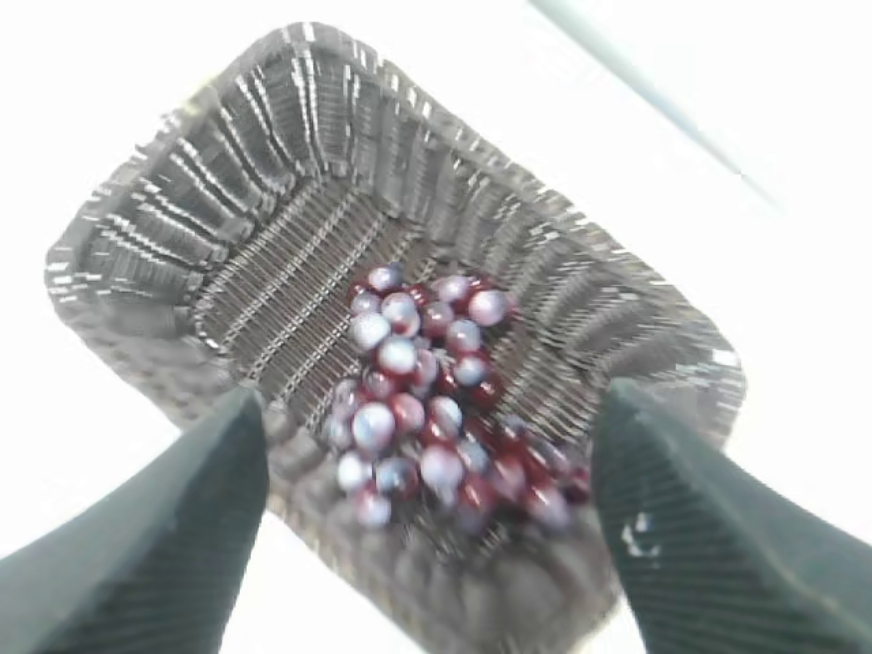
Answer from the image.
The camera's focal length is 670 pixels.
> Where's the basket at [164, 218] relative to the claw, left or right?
For the basket at [164, 218], it's left.
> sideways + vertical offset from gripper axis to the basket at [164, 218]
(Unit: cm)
It's 14.0 cm left and 3.5 cm down.
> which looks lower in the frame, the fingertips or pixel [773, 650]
In the frame, pixel [773, 650] appears lower than the fingertips.
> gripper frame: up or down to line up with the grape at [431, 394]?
It's down in the gripper's frame.
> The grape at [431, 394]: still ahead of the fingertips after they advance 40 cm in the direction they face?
No.
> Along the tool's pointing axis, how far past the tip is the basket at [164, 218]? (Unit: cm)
Looks like 25.2 cm.
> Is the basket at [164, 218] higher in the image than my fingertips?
Yes.
